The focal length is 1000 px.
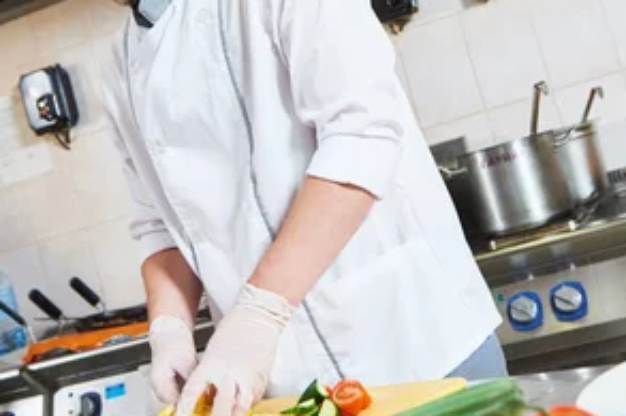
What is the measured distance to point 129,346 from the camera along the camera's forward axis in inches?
96.5

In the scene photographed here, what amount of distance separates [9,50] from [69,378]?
127cm

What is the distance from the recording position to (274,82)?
144 cm

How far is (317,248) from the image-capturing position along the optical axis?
1.32m

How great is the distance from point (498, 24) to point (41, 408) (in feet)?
5.08

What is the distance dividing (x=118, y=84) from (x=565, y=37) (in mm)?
1389

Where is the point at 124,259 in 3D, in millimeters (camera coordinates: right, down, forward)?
(-594, 160, 3204)

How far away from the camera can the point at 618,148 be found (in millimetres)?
2590

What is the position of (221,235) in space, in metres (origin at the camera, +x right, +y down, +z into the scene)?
(-0.14, 0.04, 1.55)

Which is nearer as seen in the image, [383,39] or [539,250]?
[383,39]

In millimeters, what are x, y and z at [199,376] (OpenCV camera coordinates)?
(-138, 206, 1248)

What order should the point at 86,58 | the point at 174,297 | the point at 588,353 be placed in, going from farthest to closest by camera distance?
the point at 86,58
the point at 588,353
the point at 174,297

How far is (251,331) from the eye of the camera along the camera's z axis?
4.23 ft

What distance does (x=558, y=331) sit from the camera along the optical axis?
6.62 feet

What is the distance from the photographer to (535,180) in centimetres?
212

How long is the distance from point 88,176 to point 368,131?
2057 millimetres

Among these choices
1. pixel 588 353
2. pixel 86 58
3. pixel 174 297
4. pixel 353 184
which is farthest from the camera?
pixel 86 58

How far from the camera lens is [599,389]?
0.92 meters

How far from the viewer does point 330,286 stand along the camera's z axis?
1470 millimetres

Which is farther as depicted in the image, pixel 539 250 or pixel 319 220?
pixel 539 250

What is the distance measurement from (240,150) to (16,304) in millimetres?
2094

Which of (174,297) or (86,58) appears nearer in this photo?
(174,297)

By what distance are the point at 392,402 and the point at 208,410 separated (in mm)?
264
